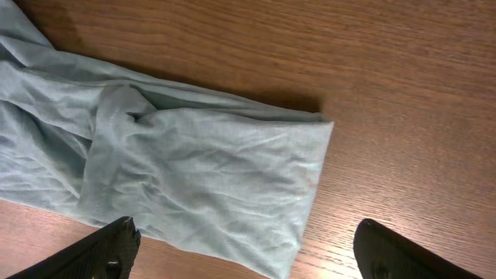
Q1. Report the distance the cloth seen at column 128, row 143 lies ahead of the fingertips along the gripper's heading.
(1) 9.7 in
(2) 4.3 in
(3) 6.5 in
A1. (2) 4.3 in

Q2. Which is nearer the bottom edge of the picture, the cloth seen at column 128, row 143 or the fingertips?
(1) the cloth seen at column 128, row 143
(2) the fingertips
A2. (2) the fingertips

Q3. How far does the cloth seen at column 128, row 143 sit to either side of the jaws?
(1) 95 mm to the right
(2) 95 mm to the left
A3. (2) 95 mm to the left

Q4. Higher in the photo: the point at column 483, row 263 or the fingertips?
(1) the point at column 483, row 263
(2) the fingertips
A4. (2) the fingertips

